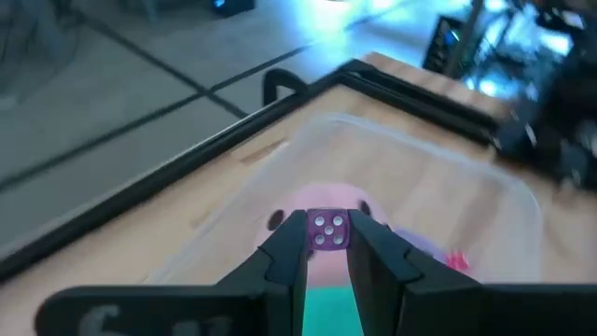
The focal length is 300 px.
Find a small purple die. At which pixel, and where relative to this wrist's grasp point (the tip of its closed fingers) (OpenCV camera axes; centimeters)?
[326,230], offset (-0.1, 0.0, -1.0)

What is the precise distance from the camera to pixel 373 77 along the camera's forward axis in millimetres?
620

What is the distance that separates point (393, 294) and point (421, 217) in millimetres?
357

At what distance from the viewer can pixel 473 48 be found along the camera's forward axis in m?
2.010

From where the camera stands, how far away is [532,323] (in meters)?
0.036

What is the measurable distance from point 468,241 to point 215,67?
2.461 m

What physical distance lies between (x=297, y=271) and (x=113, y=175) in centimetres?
181.0

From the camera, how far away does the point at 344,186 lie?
0.206 meters

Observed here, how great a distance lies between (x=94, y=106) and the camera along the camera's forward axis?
6.566 feet

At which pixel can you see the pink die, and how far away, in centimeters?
(322, 198), 19.9 centimeters

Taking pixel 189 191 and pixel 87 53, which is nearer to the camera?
pixel 189 191

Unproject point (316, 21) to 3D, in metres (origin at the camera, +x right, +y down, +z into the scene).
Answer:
(0.178, -1.633, 3.299)

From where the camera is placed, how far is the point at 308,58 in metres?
2.663

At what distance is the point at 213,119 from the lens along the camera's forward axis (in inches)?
76.85

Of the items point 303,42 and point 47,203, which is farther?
point 303,42

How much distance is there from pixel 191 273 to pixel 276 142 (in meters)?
0.237

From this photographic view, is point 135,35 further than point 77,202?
Yes

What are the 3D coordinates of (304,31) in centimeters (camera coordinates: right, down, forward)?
(4.2, -144.3, 311.2)

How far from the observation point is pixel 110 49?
2594 millimetres
